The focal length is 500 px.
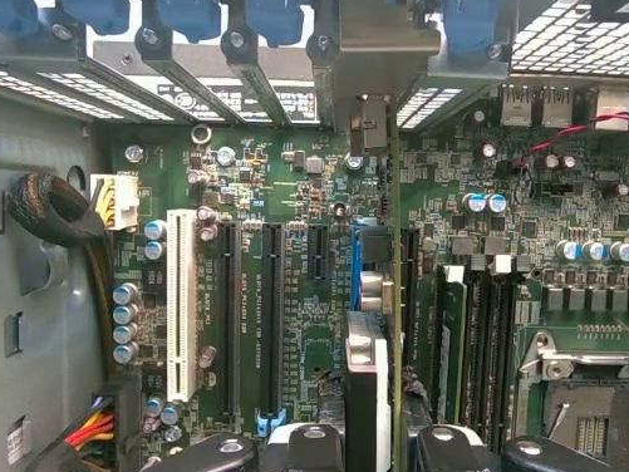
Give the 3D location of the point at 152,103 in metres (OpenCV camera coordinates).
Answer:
(-0.057, -0.047, 0.179)

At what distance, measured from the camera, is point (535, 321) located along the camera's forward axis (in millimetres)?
229

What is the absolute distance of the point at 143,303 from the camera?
0.769 ft

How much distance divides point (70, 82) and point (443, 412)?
19.5cm

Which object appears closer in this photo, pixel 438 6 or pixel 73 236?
pixel 438 6

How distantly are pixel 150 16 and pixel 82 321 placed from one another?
0.152 meters

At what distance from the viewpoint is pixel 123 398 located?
220mm

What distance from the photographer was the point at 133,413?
0.746 ft

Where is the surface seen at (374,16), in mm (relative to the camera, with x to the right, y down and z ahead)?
(14, -51, 114)

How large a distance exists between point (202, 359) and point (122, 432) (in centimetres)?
4.5

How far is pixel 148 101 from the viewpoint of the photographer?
0.174 m

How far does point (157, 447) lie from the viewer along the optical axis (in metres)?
0.239

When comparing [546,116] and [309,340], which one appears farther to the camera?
[309,340]

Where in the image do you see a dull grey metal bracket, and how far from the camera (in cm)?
(377, 48), 11.6 cm

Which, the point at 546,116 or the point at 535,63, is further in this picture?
the point at 546,116

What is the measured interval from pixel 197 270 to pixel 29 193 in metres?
0.081

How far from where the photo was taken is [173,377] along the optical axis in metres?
0.224

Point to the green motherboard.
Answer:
(308, 187)

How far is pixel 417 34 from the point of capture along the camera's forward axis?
0.378 feet

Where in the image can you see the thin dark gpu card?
(368, 426)
